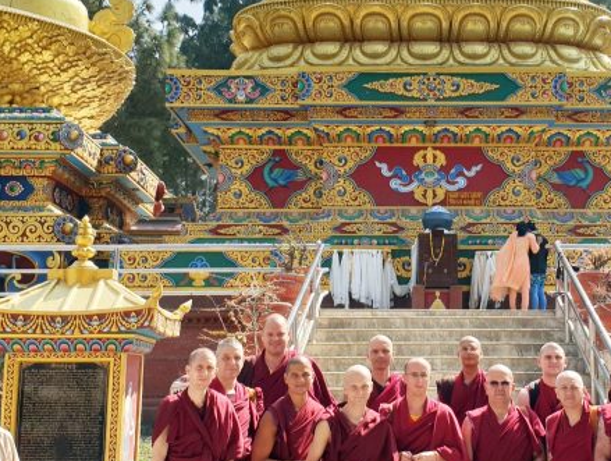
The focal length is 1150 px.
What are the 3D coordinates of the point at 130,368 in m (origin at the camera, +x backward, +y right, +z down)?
(-6.82, -1.01, 0.80)

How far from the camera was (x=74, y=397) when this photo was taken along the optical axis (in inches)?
263

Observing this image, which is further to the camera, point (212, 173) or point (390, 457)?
point (212, 173)

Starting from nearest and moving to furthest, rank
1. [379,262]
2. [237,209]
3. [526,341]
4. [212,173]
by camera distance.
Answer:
[526,341], [379,262], [237,209], [212,173]

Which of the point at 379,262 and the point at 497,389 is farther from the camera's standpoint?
the point at 379,262

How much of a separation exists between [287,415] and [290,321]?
328 centimetres

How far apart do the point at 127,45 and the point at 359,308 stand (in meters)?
7.31

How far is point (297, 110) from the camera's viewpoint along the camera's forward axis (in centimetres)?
1491

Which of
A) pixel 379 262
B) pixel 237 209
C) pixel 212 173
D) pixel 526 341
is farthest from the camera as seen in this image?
pixel 212 173

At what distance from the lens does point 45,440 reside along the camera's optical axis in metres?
6.65

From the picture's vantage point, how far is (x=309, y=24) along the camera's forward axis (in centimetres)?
1585

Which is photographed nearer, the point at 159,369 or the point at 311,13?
the point at 159,369

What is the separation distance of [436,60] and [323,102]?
174cm

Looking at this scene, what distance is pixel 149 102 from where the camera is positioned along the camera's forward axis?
28.8 m

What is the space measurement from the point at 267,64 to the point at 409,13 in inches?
82.5

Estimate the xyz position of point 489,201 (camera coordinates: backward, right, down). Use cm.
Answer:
(-1462, 237, -38)

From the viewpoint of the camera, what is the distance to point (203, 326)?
11885mm

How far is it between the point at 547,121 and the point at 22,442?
9500 mm

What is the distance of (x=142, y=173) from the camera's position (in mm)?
18066

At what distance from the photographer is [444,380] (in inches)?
270

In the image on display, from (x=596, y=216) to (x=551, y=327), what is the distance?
4566 mm

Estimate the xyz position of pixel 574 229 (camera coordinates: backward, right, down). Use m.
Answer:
(-14.20, 3.38, -0.02)

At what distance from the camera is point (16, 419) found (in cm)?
668
